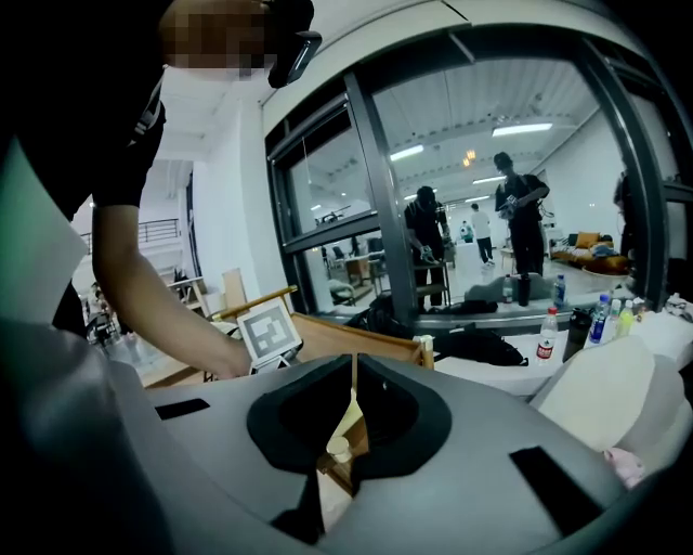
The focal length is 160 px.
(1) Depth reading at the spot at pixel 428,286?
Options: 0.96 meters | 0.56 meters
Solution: 0.96 meters
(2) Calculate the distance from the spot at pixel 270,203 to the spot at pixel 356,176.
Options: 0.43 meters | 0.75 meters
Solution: 0.75 meters
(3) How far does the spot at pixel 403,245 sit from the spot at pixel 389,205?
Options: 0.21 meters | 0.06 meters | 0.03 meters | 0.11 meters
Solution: 0.21 meters
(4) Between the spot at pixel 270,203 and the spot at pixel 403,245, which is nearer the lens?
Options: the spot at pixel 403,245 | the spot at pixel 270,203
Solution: the spot at pixel 403,245
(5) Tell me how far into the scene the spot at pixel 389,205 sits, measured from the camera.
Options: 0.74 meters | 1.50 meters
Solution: 0.74 meters
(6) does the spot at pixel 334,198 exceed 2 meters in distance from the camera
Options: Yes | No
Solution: No
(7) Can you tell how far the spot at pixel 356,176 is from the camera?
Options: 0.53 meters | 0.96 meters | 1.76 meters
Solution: 0.96 meters
